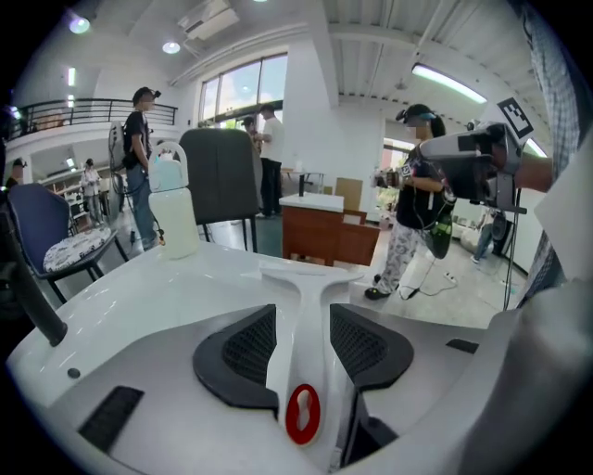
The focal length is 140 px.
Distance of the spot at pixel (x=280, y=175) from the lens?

2.05 m

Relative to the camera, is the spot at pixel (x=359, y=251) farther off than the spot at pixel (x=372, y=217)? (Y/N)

N

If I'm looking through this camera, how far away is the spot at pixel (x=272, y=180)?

1.91 m

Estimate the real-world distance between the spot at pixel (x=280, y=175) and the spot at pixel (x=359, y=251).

1.69 m

